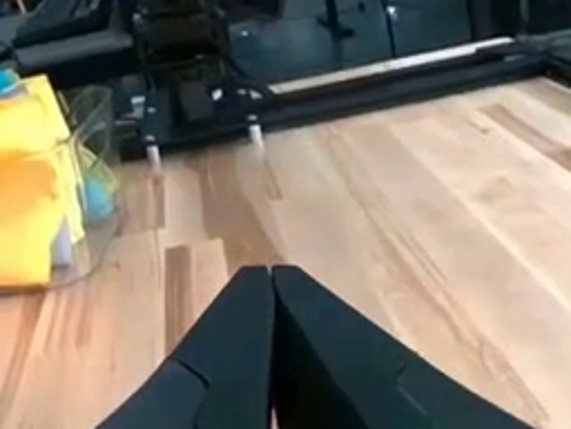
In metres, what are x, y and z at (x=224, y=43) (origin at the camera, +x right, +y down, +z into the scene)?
(-0.064, -0.175, 0.732)

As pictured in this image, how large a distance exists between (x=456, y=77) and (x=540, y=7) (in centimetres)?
329.4

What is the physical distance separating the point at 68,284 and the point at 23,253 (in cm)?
4.0

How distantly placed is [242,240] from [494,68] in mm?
397

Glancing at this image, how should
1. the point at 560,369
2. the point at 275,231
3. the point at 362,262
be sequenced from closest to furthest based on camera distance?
the point at 560,369, the point at 362,262, the point at 275,231

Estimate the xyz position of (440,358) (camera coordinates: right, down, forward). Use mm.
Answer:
(79, 74, 391)

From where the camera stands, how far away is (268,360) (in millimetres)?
76

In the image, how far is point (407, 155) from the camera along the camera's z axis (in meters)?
0.646

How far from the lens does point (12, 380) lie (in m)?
0.423

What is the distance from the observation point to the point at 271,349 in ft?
0.259

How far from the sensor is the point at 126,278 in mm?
518

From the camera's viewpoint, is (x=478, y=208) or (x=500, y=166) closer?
(x=478, y=208)

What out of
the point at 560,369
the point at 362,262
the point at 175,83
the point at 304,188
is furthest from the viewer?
the point at 175,83

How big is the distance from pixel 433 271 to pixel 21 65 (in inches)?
30.92

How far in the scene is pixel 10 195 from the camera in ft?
1.691

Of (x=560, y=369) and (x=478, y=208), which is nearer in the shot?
(x=560, y=369)

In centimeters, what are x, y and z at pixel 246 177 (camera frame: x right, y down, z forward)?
(-3.7, -3.4, 65.2)

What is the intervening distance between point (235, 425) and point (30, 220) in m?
0.490

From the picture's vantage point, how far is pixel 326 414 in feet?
0.247

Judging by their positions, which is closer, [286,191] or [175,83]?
[286,191]

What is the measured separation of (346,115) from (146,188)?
0.767 ft

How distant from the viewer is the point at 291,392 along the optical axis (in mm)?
90

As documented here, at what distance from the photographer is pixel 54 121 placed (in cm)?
53.7
